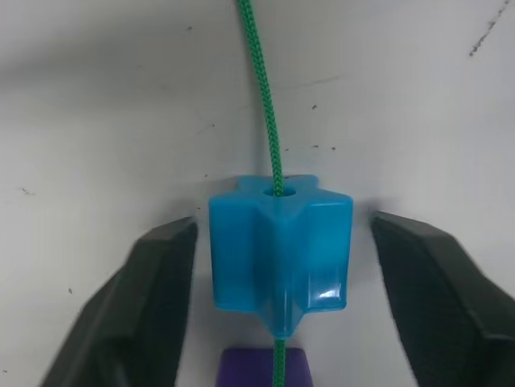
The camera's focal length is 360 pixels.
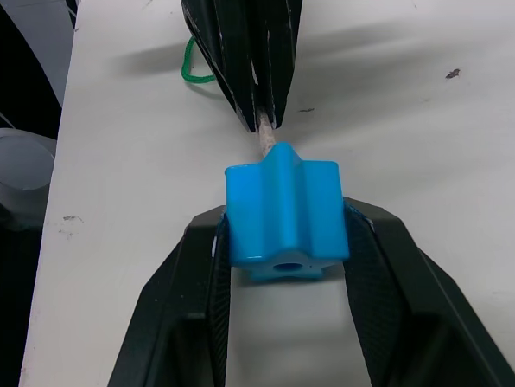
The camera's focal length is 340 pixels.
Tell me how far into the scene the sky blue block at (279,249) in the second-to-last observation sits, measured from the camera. That's 7.5 cm.
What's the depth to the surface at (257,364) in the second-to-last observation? About 10.4 cm from the camera.
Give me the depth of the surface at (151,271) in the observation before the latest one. Maybe 6.6 cm.
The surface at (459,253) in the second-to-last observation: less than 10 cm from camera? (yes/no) yes
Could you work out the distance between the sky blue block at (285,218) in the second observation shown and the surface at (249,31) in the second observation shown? I'd say 5.7 cm.
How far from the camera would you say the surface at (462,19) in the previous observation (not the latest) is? The surface at (462,19) in the previous observation (not the latest) sits about 8.7 cm away.
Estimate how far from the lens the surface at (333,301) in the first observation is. The surface at (333,301) in the first observation sits about 8.8 cm away.
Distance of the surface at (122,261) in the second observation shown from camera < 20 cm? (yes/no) yes
